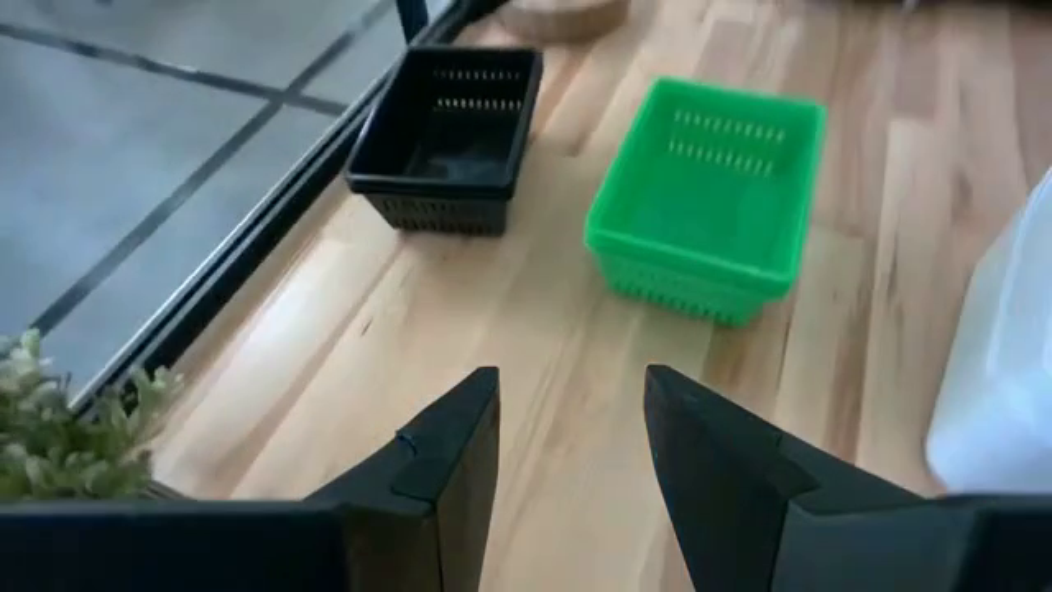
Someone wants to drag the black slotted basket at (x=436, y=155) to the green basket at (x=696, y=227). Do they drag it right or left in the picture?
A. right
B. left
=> A
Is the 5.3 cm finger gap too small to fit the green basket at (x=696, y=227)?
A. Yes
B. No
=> A
